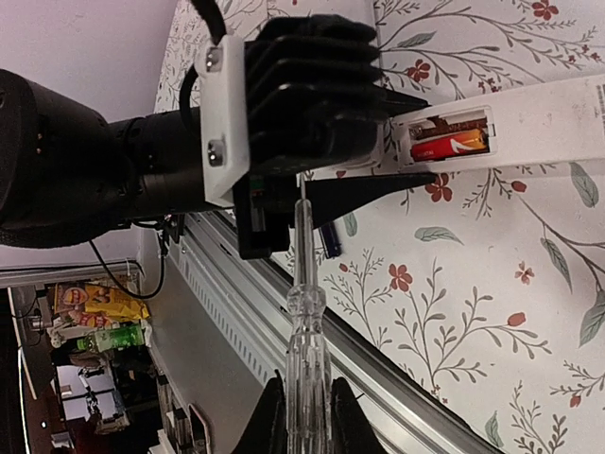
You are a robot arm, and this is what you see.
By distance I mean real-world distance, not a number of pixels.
the spot at pixel 447,268 → the spot at pixel 338,250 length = 8.7 centimetres
farthest of the spot at pixel 549,427 and the spot at pixel 110,357 = the spot at pixel 110,357
the spot at pixel 404,48 distance from viewpoint = 18.1 centimetres
line length the spot at pixel 404,48 to the spot at pixel 300,309 = 17.6 centimetres
